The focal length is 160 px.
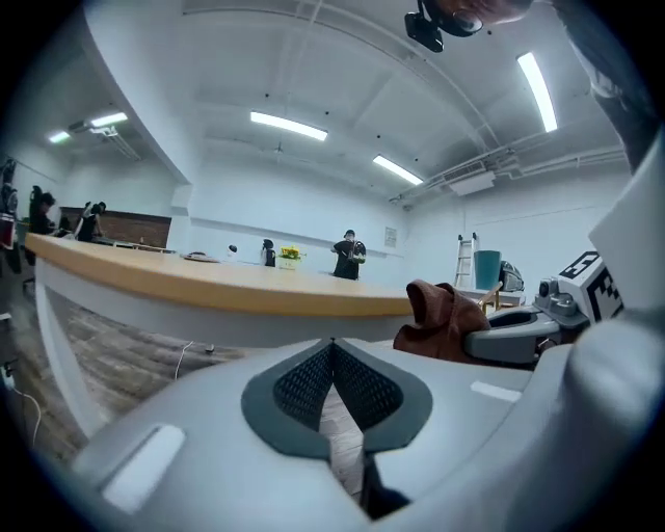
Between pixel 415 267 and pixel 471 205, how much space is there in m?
2.154

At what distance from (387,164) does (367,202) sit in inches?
59.42

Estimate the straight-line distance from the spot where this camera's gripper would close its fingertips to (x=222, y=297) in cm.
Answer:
11.5

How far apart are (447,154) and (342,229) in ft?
9.483

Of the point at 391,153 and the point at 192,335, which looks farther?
the point at 391,153

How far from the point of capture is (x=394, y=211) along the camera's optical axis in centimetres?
435.0

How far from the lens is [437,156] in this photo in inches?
100.90

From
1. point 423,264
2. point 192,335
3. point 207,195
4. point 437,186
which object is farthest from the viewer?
point 423,264

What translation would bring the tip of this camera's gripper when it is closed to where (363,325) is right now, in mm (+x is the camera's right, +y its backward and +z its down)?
(36, -98, 34)

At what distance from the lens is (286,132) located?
2.397 m

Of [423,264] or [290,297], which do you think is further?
[423,264]

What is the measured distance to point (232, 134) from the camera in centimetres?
229.9

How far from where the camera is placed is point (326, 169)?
10.818 ft

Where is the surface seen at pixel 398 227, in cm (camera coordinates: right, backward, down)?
(199.2, -441.7, -109.2)

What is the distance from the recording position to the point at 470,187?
2.460 m

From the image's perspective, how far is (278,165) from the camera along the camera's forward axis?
10.039 ft

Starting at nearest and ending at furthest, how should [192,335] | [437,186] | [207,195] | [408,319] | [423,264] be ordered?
[192,335], [408,319], [207,195], [437,186], [423,264]

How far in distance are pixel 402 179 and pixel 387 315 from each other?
13.838 ft

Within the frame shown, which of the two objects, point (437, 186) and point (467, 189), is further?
point (437, 186)

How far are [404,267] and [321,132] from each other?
4022mm

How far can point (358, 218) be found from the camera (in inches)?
152.91

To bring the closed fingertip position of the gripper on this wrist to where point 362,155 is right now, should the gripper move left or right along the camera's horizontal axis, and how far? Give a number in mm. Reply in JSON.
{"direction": "right", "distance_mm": 629}

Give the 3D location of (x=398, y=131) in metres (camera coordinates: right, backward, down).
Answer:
(1.222, -2.243, -2.429)

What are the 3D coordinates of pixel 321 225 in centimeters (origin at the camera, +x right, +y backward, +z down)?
(-23.5, -351.9, -85.9)

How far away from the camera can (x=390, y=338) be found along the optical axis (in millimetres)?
233

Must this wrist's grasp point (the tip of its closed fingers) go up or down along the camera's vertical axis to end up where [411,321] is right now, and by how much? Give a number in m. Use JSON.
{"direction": "down", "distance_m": 0.047}

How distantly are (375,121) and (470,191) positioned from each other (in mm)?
2488
